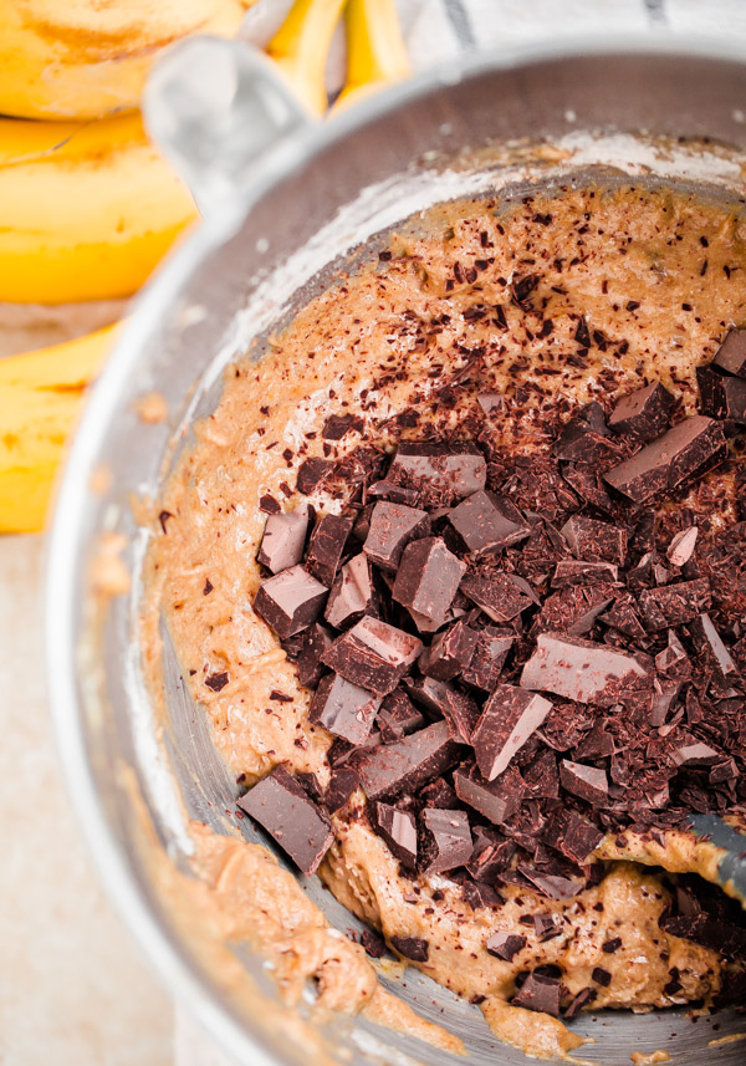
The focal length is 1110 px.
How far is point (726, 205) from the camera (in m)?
0.24
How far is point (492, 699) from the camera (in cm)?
25.9
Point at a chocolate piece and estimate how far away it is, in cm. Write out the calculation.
Position in the image: (576, 667)
Edge pixels: (524, 667), (645, 671)
Size in the image = √((645 − 524)² + (671 − 667)²) = 121 px
Physical size ≈ 2.9 cm
Depth = focal length × physical size / size in the image = 1110 × 2.9 / 121 = 26.6 cm
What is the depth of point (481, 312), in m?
0.27
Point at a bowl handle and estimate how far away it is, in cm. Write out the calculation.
Position in the image: (221, 117)
Edge pixels: (192, 37), (249, 194)
Size in the image = √((249 − 192)² + (194 − 37)²) = 167 px
Physical size ≈ 2.8 cm
Depth = focal length × physical size / size in the image = 1110 × 2.8 / 167 = 18.6 cm
